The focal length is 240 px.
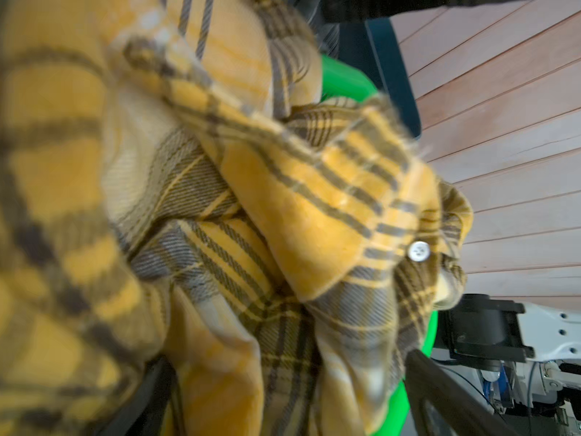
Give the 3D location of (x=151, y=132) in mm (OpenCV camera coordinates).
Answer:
(-42, -24, 73)

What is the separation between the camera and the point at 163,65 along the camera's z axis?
0.065 metres

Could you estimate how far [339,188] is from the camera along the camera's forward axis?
3.42 inches

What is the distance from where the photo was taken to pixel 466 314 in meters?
0.324

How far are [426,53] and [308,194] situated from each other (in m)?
0.595

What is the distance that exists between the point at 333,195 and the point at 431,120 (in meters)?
0.585

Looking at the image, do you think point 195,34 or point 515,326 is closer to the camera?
point 195,34

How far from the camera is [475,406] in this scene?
2.47 inches

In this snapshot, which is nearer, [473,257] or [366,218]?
[366,218]

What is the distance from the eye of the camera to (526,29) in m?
0.426

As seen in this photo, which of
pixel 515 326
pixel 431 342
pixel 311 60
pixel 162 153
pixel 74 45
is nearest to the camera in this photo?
pixel 74 45

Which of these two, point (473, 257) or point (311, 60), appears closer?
point (311, 60)

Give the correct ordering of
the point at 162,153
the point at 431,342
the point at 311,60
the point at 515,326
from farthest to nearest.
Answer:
1. the point at 515,326
2. the point at 431,342
3. the point at 311,60
4. the point at 162,153

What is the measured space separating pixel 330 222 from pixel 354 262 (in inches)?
0.64

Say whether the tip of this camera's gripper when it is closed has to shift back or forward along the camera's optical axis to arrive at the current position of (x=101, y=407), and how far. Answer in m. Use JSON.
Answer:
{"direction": "back", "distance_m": 0.035}

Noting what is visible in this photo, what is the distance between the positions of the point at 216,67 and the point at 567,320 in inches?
16.85

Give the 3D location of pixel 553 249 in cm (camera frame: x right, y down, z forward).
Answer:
(53.1, 6.0, 50.0)

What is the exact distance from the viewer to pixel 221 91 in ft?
0.235

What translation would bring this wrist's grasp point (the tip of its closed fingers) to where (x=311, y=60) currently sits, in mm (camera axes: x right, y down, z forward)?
(14, -139, 51)

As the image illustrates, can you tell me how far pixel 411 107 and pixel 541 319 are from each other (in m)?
0.380

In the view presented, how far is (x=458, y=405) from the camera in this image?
0.219ft

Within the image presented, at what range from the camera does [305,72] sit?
143 millimetres

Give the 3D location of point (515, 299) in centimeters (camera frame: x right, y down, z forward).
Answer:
(52.0, 17.6, 56.8)

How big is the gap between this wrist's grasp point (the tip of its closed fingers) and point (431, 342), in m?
0.230

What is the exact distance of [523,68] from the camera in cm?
44.7

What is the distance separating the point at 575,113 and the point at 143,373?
26.82 inches

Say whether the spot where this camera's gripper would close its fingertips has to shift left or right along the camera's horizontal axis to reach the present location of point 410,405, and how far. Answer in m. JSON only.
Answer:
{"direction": "right", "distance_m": 0.047}
